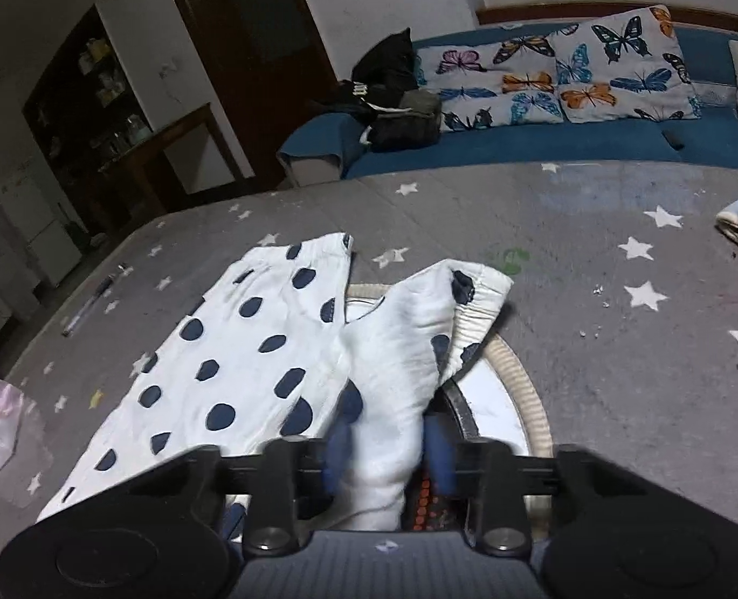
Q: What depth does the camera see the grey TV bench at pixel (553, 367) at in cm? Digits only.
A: Can't see any grey TV bench
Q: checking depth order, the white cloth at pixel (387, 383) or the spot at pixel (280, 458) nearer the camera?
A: spot at pixel (280, 458)
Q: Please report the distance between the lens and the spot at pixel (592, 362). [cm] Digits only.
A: 17
